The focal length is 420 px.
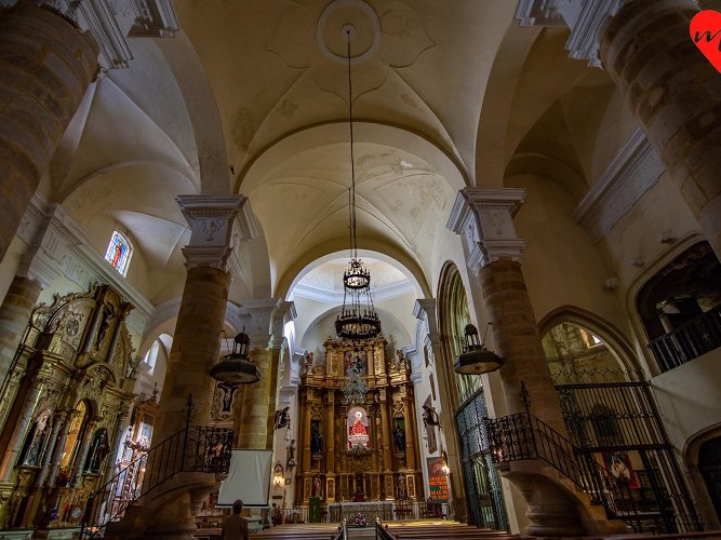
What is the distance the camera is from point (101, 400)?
11748 millimetres

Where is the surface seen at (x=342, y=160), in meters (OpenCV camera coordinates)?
(-0.48, -2.85, 10.85)

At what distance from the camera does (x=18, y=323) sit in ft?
27.1

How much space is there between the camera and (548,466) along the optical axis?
536 centimetres

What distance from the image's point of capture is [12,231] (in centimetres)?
260

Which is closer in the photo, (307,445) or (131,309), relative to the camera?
(131,309)

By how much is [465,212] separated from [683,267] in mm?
4047

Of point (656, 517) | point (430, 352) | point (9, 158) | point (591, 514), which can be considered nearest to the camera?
point (9, 158)

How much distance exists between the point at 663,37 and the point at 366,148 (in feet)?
25.2

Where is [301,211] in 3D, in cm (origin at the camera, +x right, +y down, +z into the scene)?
(-171, -170, 1200)

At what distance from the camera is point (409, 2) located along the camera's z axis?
716 cm

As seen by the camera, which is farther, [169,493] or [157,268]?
[157,268]

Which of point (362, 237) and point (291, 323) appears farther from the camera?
point (291, 323)

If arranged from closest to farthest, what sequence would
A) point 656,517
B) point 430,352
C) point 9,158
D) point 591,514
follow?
point 9,158
point 591,514
point 656,517
point 430,352

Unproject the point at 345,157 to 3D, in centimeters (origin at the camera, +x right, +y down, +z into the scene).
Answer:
(-39, -291, 1075)

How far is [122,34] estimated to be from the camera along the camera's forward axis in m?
3.75

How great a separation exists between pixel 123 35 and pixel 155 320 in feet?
40.7

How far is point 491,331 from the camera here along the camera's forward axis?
23.9 feet

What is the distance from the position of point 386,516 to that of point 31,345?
12.6 metres

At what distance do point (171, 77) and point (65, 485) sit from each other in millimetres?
9594

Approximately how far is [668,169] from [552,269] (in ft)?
20.3

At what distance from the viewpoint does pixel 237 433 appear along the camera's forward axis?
1047cm

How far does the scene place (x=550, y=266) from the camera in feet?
29.3
